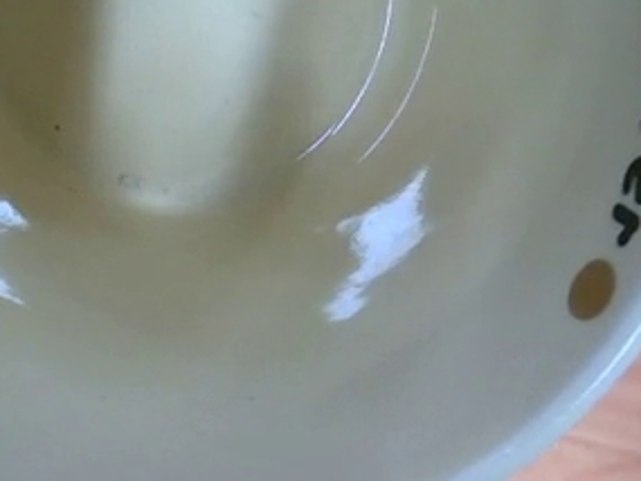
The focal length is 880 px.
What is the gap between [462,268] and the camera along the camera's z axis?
0.104 metres

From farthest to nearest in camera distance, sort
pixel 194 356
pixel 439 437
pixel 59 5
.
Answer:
pixel 59 5, pixel 194 356, pixel 439 437

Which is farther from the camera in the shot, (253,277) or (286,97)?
(286,97)

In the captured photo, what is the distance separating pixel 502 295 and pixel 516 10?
0.039 meters

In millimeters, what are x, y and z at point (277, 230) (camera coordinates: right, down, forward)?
(-7, -1, 138)

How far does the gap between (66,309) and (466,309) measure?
0.052 meters

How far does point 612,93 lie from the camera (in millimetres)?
94

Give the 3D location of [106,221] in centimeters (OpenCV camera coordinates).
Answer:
(-3.5, -0.3, 14.1)

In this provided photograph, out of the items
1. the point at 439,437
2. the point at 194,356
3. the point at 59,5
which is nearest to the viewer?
the point at 439,437

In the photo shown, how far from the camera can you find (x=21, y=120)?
0.147m

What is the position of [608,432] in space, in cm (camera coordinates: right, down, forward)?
(10.0, 6.8, 31.3)

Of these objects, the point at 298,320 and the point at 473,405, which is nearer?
the point at 473,405

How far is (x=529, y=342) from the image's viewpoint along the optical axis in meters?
0.088

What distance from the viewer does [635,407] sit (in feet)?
1.033

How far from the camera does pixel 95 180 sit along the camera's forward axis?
0.153 meters

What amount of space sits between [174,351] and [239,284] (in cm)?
1.8

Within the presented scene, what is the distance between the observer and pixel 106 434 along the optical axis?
92 millimetres

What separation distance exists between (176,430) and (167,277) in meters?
0.038

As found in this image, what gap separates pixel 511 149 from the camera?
0.356 feet

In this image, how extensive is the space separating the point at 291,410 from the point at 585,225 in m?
0.037

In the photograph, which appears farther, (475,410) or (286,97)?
(286,97)

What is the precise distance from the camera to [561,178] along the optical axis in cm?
9.8
